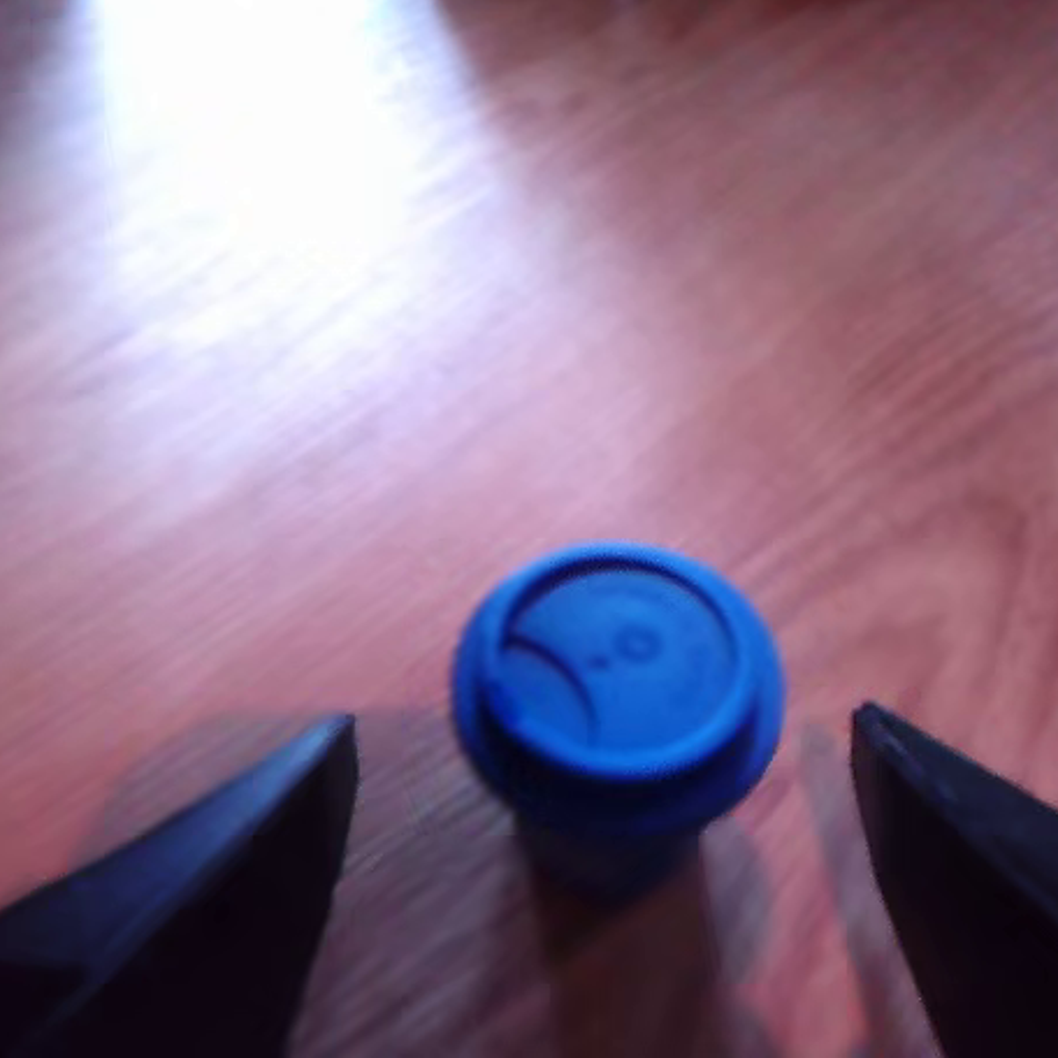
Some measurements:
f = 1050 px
Give me the range from the camera to the bright blue coffee capsule.
A. 8.6 inches
B. 4.3 inches
B
need width of the bright blue coffee capsule
A. 0.3 inches
B. 2.6 inches
C. 0.7 inches
D. 1.3 inches
D
Measure how far the bright blue coffee capsule at (620, 690) and the wood-grain table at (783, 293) are from each other.
A. 2.5 inches
B. 5.1 inches
B
